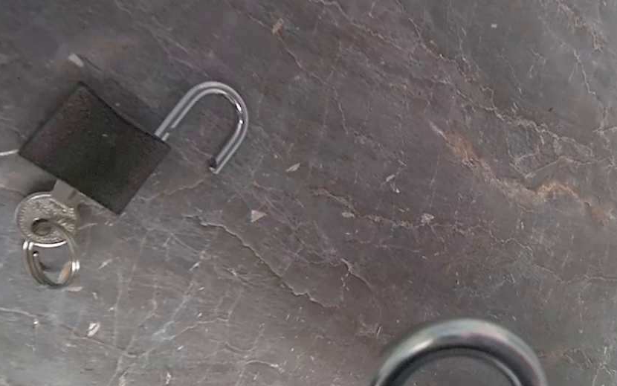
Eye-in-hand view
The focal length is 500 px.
Checking: how far is point column 34, row 29 from my camera right now? Answer: 7.5 in
Checking: how far is point column 174, row 116 from my camera right now? Answer: 8.1 in
Checking: how far is point column 249, row 217 from my camera right now? Answer: 8.7 in
Checking: how far is point column 21, row 34 from my camera right now? Answer: 7.4 in
Checking: how far is point column 351, row 157 from my camera right now? Answer: 9.3 in
